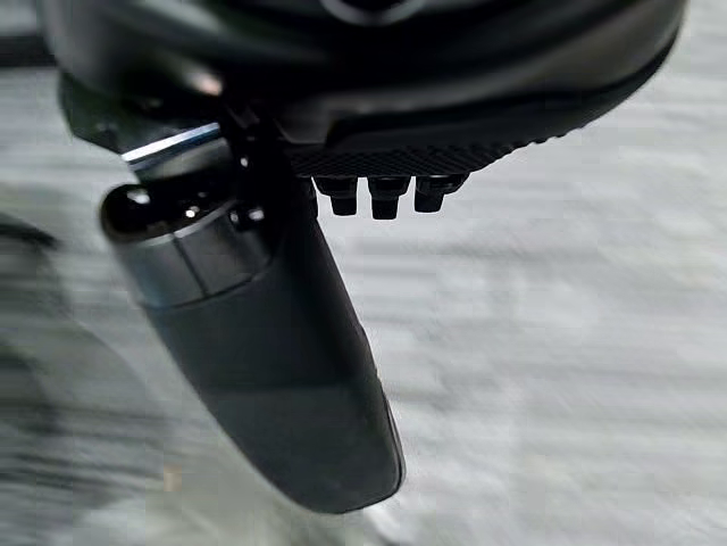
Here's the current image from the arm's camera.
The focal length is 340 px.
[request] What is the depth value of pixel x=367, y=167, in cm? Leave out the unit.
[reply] 8.1
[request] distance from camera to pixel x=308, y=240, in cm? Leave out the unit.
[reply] 6.4
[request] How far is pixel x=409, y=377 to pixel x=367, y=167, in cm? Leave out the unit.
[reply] 55.5
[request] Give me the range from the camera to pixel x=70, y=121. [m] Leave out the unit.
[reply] 0.059
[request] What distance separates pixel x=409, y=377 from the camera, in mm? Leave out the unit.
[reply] 597
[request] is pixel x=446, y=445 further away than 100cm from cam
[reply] No
